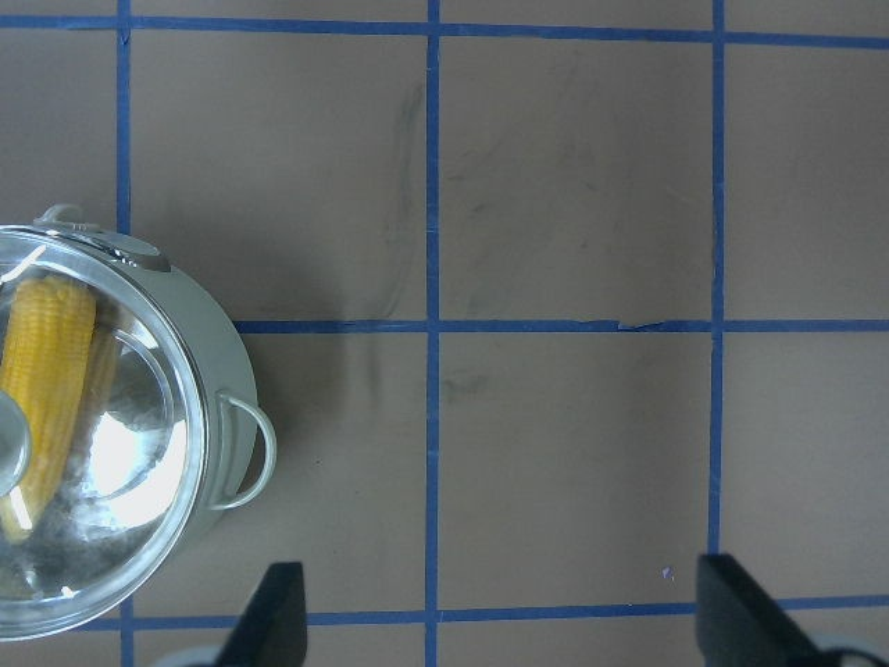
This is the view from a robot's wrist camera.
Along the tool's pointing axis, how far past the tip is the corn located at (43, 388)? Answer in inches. 10 in.
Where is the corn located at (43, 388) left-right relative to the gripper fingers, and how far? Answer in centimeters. 27 cm to the left.
